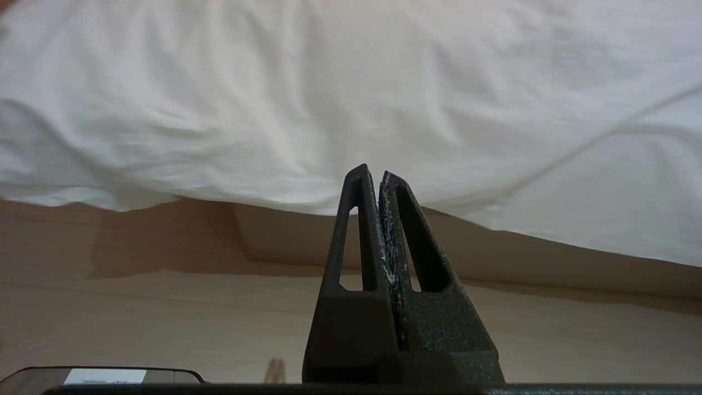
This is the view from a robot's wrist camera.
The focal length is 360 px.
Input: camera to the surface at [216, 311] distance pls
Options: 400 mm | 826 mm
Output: 826 mm
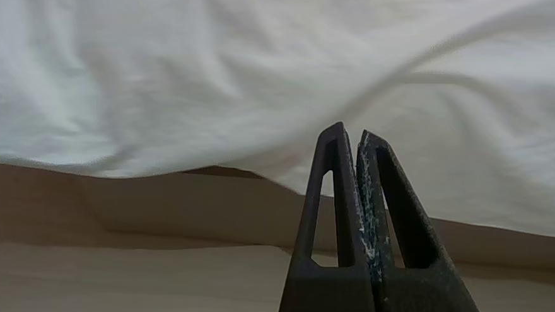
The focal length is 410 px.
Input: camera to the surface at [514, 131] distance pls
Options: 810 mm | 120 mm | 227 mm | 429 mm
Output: 429 mm
